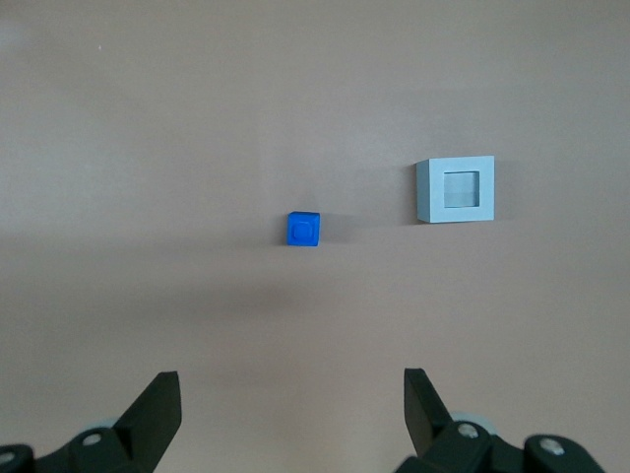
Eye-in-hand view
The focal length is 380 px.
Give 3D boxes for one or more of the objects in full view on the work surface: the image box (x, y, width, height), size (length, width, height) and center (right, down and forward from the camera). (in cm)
1. light blue square block: [416, 156, 78, 67], [9.9, 9.1, 7.9], [20.5, -7.0, 57.1] cm

